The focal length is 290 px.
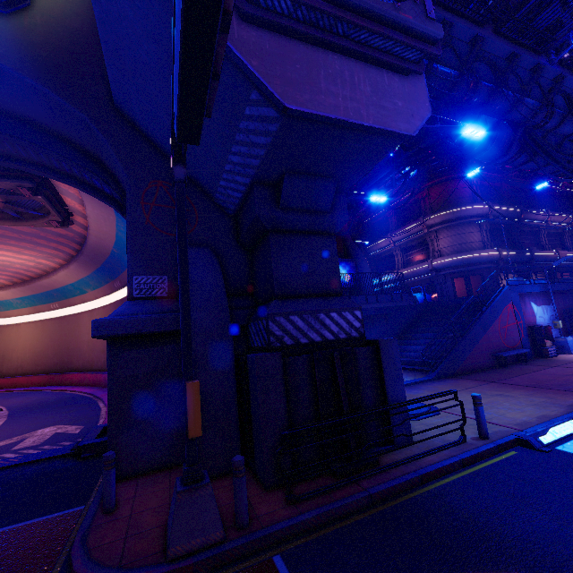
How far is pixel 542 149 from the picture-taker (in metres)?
14.1

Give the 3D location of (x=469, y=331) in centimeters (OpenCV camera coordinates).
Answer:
(1041, 257, 1630)

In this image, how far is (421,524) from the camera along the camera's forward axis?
472 centimetres

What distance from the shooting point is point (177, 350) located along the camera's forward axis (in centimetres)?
800

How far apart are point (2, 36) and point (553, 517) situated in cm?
1684

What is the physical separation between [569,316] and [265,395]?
2562 centimetres

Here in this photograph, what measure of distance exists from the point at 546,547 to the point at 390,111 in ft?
26.0

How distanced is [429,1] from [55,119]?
11.3m

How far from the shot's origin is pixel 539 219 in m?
31.5

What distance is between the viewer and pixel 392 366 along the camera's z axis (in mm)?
7555

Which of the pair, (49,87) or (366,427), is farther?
(49,87)

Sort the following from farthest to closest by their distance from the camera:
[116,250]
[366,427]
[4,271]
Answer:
[4,271], [116,250], [366,427]

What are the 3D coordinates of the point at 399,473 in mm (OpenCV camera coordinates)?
(2372, 3909, 6000)

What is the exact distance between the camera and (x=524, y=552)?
3.96 metres

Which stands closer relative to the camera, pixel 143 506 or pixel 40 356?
pixel 143 506

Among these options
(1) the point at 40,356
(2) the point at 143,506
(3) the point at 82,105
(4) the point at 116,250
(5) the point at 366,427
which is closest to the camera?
(2) the point at 143,506

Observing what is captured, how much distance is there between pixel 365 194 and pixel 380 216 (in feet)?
87.7

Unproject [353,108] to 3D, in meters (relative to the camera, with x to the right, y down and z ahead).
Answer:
(1.36, -3.62, 5.84)

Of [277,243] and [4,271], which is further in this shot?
[4,271]

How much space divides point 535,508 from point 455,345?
12.2m

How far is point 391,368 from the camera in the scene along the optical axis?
297 inches

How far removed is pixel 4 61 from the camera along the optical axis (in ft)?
26.5

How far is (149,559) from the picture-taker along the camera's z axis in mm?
4289
